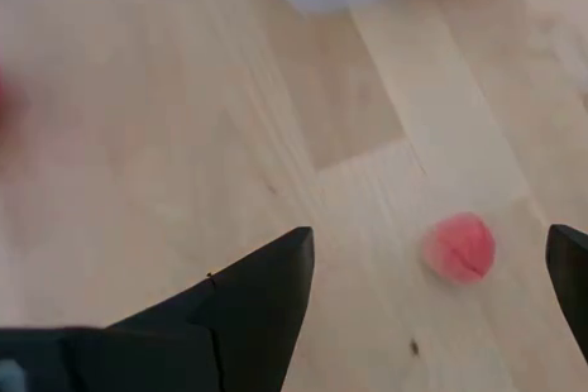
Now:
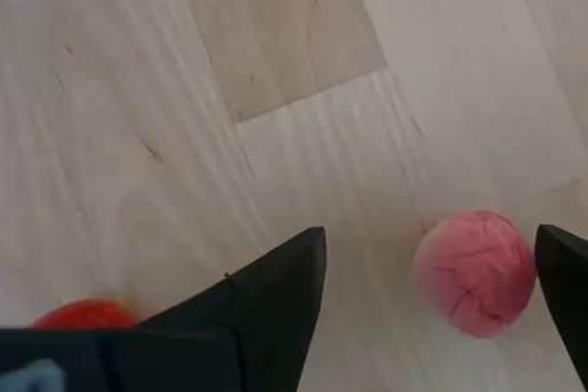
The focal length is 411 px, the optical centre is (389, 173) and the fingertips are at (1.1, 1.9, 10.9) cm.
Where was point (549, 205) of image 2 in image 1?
[506, 214]
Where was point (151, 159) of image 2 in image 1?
[269, 192]
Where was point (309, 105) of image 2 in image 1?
[360, 159]
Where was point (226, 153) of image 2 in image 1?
[312, 188]
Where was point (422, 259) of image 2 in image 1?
[431, 245]
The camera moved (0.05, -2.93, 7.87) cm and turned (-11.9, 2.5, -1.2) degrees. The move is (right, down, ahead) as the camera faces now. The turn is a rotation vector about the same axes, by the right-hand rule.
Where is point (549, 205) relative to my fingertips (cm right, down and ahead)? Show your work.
In image 1: (506, 214)
Lens distortion: small
Corrected for the turn = (506, 214) rotated by (11.9, -2.5, 1.2) degrees = (487, 131)
Parallax in y = 131 − 205 = -74 px
Pixels from centre = 131 − 173 = -42 px
Depth = (focal length × move down − pixels from centre × move ahead) / parallax = (411 × (-2.93) − (-42) × 7.87) / (-74) = (-1204.23 − (-330.54)) / (-74) = -873.69 / (-74) = 11.8 cm
Right of the camera = (x − centre x) × depth / focal length = (549 − 389) × 11.8 / 411 = 4.6 cm
Down from the camera = (y − centre y) × depth / focal length = (205 − 173) × 11.8 / 411 = 0.9 cm
From the fingertips = (right, down, depth) − fingertips = (4.6, 0.9, 11.8) − (1.1, 1.9, 10.9) = (3.5, -1.0, 0.9) cm
If I closed now, would that point be between the fingertips? maybe
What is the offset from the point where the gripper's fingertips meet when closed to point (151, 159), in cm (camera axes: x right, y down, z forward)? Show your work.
In image 1: (269, 192)
Lens distortion: small
Corrected for the turn = (269, 192) rotated by (11.9, -2.5, 1.2) degrees = (248, 103)
Parallax in x = 248 − 151 = 97 px
Pixels from centre = 248 − 389 = -141 px
Depth = (focal length × move right − pixels from centre × move ahead) / parallax = (411 × 0.05 − (-141) × 7.87) / 97 = (20.55 − (-1109.67)) / 97 = 1130.22 / 97 = 11.7 cm
Right of the camera = (x − centre x) × depth / focal length = (151 − 389) × 11.7 / 411 = -6.8 cm
Down from the camera = (y − centre y) × depth / focal length = (159 − 173) × 11.7 / 411 = -0.4 cm
From the fingertips = (right, down, depth) − fingertips = (-6.8, -0.4, 11.7) − (1.1, 1.9, 10.9) = (-7.9, -2.3, 0.8) cm
If I closed now, would that point be between the fingertips? no
